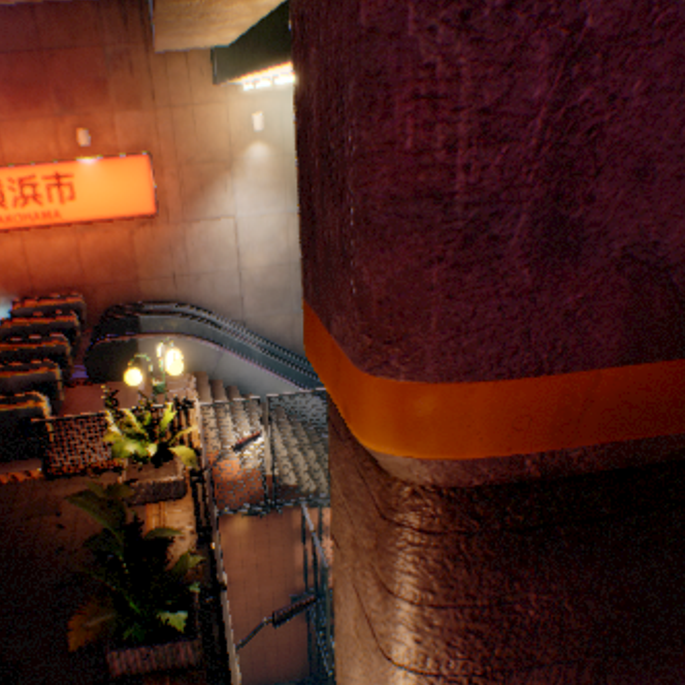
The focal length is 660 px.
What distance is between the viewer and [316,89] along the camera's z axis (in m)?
2.76

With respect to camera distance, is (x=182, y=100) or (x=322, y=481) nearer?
(x=322, y=481)

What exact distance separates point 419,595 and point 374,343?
120cm

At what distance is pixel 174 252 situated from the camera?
18.9 metres

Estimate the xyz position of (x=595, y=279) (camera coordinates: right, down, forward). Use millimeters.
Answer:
(833, -196, 2429)

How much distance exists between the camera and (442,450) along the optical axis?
256cm

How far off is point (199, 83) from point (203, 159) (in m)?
1.88

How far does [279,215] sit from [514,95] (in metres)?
17.7

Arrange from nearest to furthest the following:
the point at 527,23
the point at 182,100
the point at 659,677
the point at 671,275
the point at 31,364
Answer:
the point at 527,23, the point at 671,275, the point at 659,677, the point at 31,364, the point at 182,100

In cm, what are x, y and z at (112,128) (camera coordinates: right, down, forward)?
(-619, -560, 1749)

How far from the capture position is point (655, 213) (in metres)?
2.40

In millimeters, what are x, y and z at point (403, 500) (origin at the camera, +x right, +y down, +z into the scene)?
(238, 668, 2760)

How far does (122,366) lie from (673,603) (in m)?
13.7

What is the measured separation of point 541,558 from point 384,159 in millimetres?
1786

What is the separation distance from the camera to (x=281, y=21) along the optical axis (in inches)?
316

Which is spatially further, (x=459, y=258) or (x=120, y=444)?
(x=120, y=444)

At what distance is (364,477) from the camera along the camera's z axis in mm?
3144

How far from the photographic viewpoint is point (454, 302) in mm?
2364

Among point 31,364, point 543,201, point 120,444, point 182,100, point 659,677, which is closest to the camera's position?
point 543,201

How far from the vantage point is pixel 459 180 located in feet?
7.32

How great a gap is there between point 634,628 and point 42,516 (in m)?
9.29

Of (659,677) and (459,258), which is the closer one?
(459,258)

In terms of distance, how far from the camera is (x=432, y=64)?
2.13 meters
